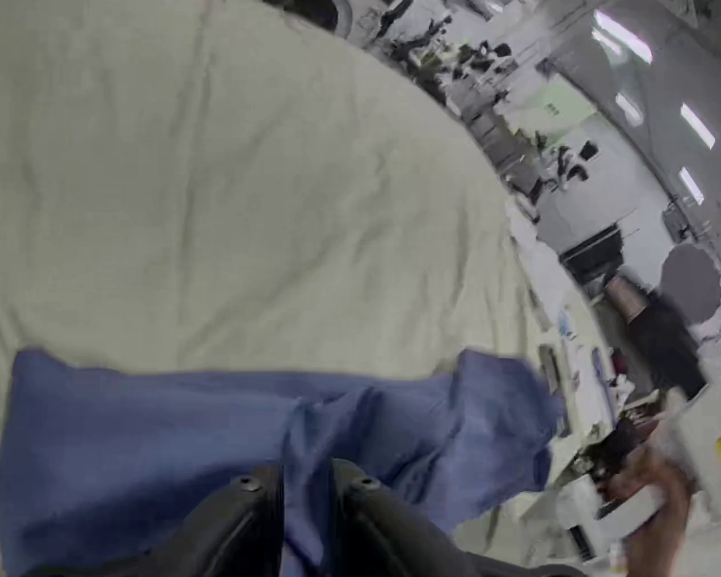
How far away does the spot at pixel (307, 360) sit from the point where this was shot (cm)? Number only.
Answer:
19.1
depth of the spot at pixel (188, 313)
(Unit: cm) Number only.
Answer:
15.3
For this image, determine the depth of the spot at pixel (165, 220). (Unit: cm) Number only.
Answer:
16.4
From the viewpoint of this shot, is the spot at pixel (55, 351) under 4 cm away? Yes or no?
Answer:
no
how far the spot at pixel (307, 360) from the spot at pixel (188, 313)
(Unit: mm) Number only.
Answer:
77
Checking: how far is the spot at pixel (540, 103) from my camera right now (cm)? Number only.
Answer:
432.3
